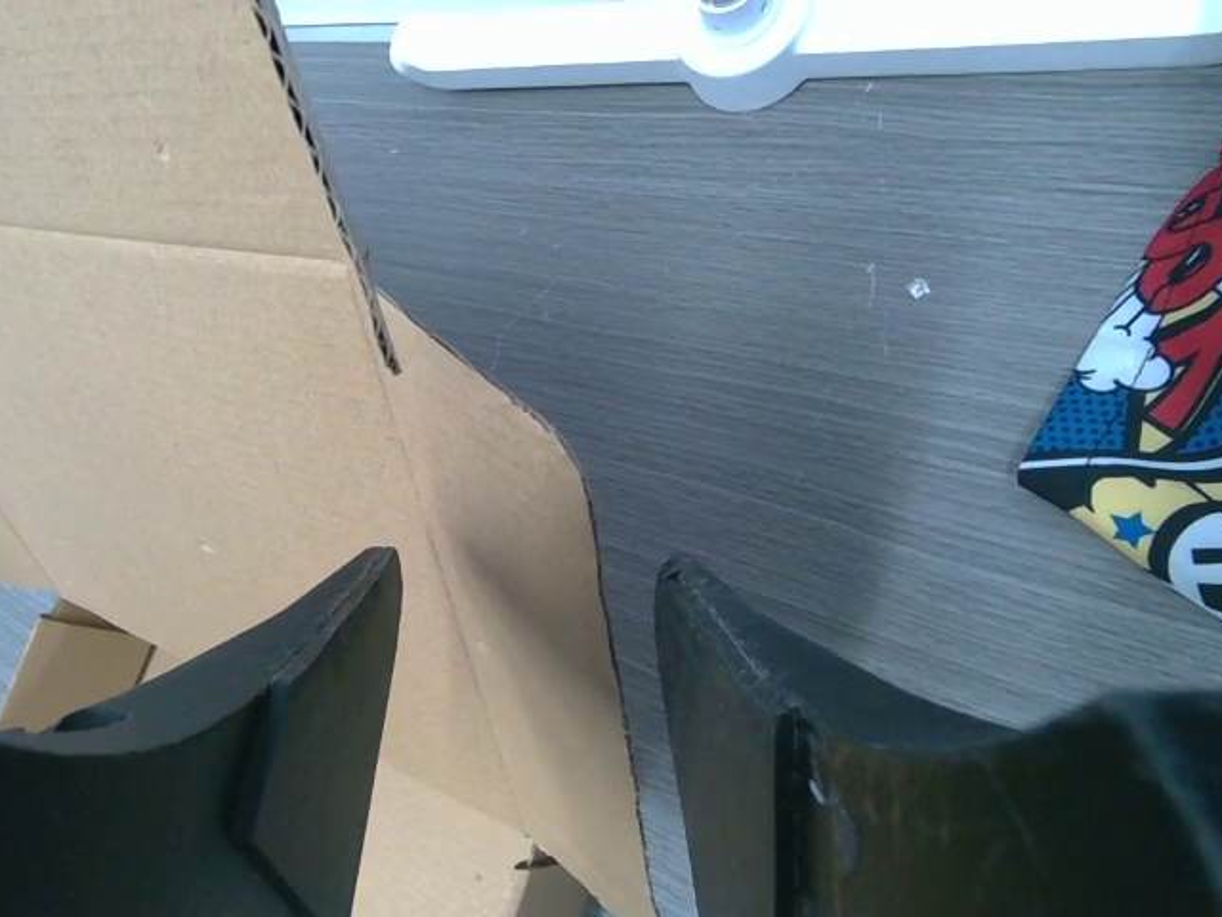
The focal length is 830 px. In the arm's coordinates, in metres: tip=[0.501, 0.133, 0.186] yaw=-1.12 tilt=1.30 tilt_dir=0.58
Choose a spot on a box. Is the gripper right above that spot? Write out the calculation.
Box: at (67, 316)
Spot straight below the gripper: (721, 689)
Gap right in the picture ≈ -0.098 m
Gap up in the picture ≈ 0.061 m
Picture right, in the arm's axes = (cos(yaw), sin(yaw)) = (cos(-1.12), sin(-1.12)) = (0.436, -0.900)
Picture up, in the arm's axes = (-sin(yaw), cos(yaw)) = (0.900, 0.436)
Move = gap right · picture right + gap up · picture up = -0.098 · (0.436, -0.900) + 0.061 · (0.900, 0.436) = (0.012, 0.115) m
Goal = tip + move = (0.501, 0.133) + (0.012, 0.115) = (0.513, 0.248) m
Length of the move = √(0.012² + 0.115²) = 0.116 m
Lined up (within 0.02 m)? 0.116 ≥ 0.02, so no
